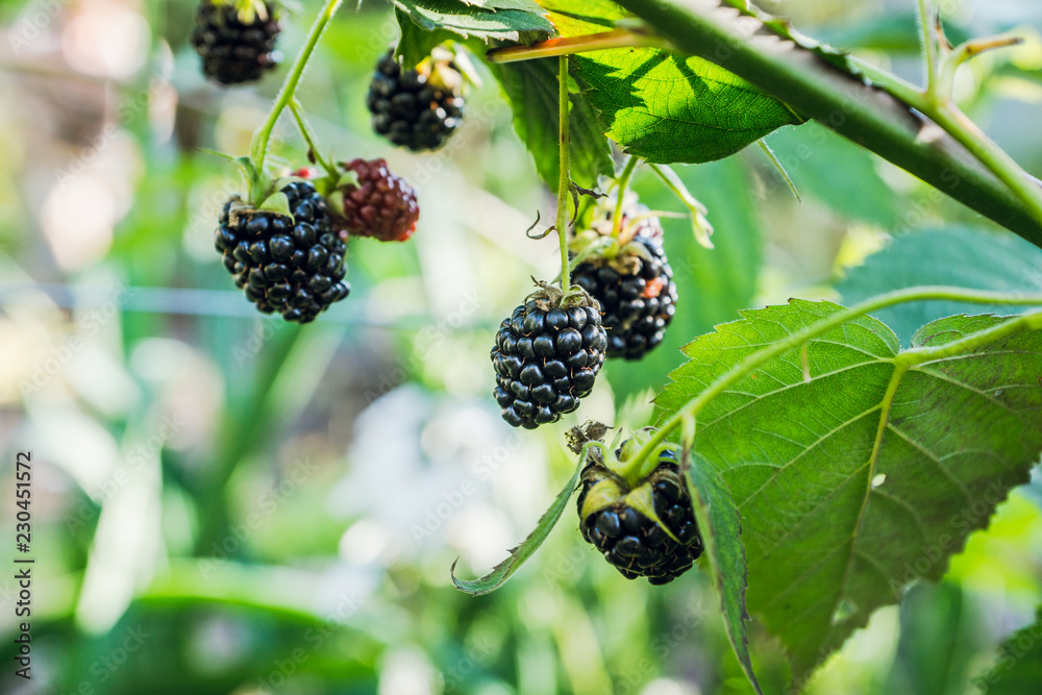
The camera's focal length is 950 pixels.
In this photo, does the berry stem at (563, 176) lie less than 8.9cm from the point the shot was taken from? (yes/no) no
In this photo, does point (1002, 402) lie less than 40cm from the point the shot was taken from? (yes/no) yes
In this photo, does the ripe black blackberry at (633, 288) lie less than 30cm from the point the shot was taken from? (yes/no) yes
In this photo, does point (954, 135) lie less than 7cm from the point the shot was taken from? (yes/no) no
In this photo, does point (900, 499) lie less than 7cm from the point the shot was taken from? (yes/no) no
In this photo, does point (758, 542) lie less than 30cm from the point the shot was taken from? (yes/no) yes
